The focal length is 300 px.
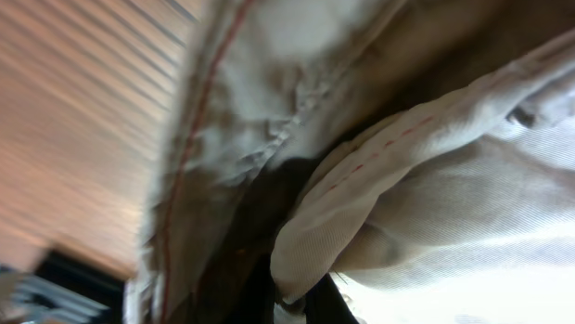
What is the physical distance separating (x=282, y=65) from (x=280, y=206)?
0.064 meters

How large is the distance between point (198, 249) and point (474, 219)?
5.18 inches

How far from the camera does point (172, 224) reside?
164 mm

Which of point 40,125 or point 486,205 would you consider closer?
point 486,205

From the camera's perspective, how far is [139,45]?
0.107 meters

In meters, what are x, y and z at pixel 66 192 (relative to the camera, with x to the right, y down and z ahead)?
(-0.121, 0.017, 0.165)

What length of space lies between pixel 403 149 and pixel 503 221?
5.2 cm

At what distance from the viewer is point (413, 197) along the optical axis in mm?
115

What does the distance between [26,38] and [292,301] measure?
5.17 inches

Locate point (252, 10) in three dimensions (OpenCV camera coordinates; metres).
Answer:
(-0.011, -0.048, 0.095)

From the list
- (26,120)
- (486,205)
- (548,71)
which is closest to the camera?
(548,71)

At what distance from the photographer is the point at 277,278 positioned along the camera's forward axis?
3.11 inches

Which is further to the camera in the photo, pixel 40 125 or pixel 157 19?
pixel 40 125

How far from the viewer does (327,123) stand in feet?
0.377

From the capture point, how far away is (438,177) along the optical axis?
4.49 inches

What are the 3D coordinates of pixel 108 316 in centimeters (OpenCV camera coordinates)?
(-12.3, 10.6, 20.6)

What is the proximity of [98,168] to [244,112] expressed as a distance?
0.086m

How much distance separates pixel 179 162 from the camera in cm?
13.7

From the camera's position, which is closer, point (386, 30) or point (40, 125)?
point (386, 30)

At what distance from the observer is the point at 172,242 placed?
0.561 feet

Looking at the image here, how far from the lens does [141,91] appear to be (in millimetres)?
119

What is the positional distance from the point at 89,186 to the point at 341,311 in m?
0.153

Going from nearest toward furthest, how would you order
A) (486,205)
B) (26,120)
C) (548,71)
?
(548,71)
(486,205)
(26,120)
